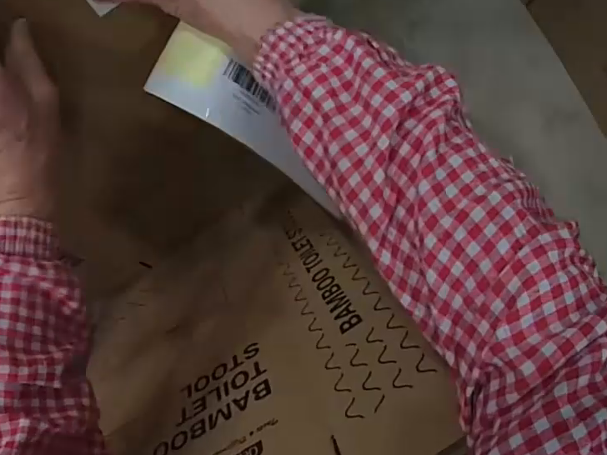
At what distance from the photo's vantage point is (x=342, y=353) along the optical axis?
1.031ft

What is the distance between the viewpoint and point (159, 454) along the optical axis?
324 mm

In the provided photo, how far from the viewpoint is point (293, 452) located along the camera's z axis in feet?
0.86

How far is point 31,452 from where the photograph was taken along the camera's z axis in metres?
0.22

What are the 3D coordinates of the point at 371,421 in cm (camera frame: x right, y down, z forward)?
(3.9, 9.9, 25.4)

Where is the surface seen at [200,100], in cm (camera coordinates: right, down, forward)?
(-6.3, -8.3, 31.9)

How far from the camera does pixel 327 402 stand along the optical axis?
283 mm

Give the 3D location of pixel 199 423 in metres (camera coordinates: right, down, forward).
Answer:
(-0.069, 0.136, 0.332)

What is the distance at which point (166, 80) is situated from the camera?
325mm

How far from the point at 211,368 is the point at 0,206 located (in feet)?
0.70

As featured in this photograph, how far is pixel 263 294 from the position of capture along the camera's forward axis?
447mm

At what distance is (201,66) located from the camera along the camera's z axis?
0.32 metres

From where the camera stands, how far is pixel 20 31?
26.7 cm
